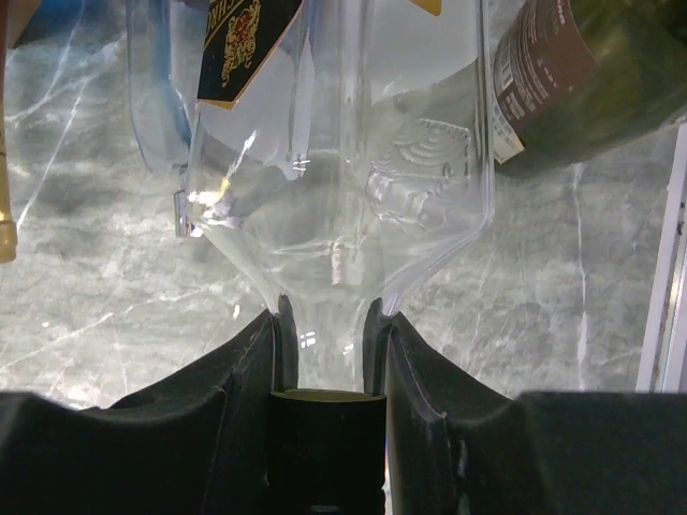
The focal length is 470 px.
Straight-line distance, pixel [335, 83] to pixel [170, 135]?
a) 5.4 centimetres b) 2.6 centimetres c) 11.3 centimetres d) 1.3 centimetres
c)
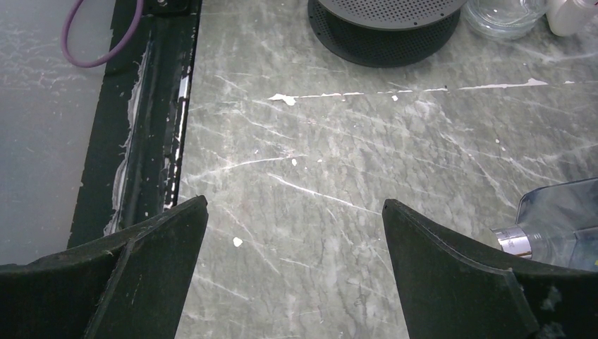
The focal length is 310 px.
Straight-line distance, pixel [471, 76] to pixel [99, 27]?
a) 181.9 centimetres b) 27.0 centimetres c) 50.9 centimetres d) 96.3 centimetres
c)
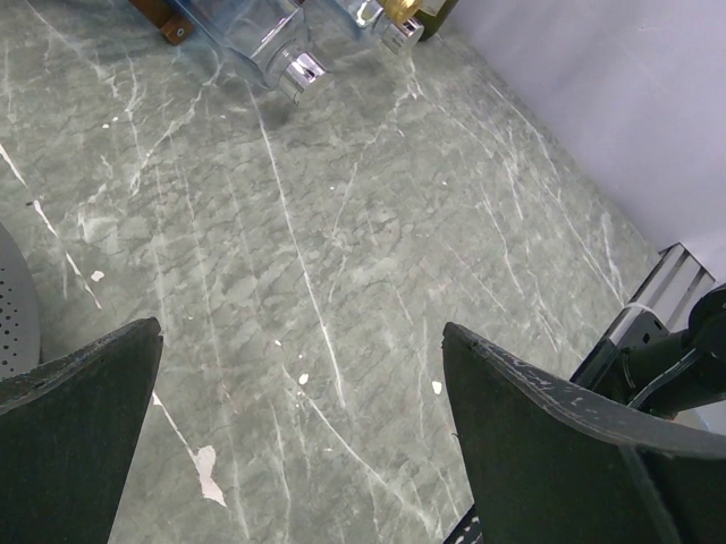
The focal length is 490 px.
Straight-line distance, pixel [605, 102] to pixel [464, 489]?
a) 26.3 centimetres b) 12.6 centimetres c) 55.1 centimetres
c)
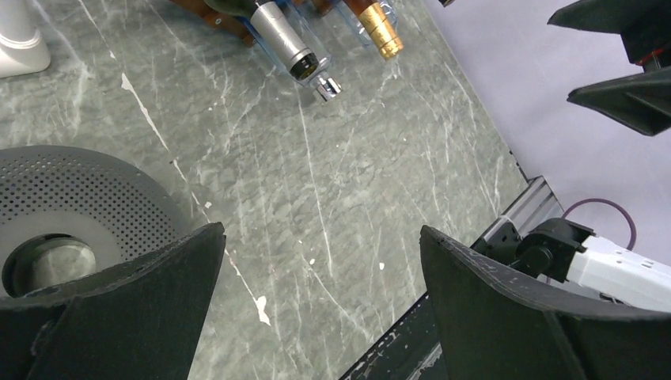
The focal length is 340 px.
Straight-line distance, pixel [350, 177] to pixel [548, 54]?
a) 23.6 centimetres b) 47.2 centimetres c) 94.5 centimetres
b)
